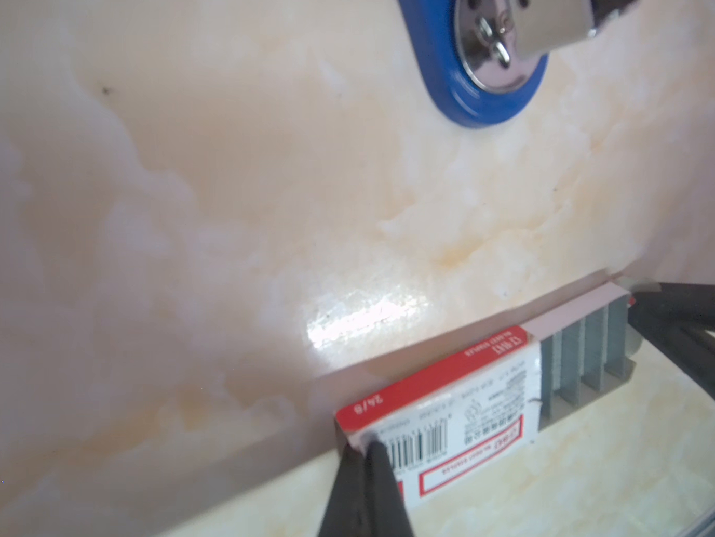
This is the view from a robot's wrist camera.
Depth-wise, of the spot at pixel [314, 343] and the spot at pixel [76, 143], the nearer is the spot at pixel [76, 143].
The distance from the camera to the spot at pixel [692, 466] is 9 inches.
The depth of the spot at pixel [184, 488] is 4 inches.
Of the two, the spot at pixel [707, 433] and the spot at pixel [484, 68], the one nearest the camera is the spot at pixel [484, 68].
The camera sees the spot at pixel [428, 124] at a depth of 4 inches.
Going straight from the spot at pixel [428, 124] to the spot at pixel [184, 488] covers 4 inches.
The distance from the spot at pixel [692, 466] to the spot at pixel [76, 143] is 13 inches.
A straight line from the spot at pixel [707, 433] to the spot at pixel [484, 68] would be 11 inches long.
